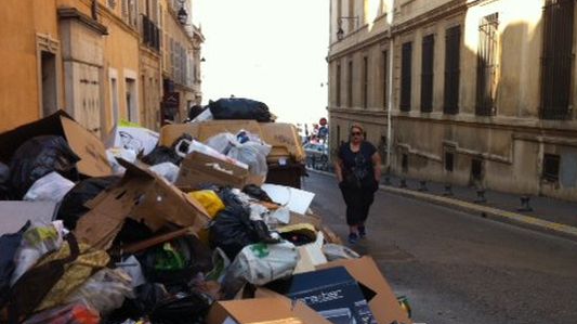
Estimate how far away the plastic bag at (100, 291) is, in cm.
432.0
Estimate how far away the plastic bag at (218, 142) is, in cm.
858.6
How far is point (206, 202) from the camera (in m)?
6.223
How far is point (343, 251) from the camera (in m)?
6.223
